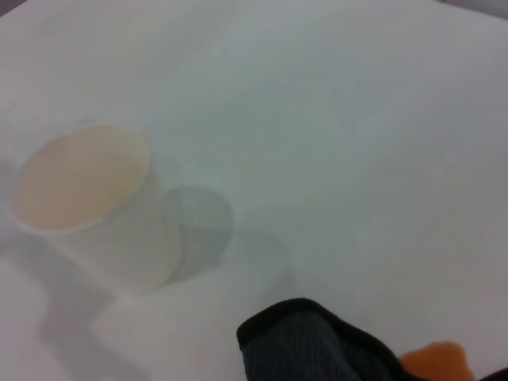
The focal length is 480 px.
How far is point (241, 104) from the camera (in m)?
0.39
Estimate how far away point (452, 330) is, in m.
0.24
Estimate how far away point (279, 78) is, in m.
0.40
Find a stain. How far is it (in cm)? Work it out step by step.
Pixel: (438, 362)
Edge pixels: (400, 361), (466, 361)
Span in the image = 466 - 400 = 66 px
Real span ≈ 3.1 cm
Distance = focal length × real span / span in the image = 480 × 3.1 / 66 = 22.5 cm
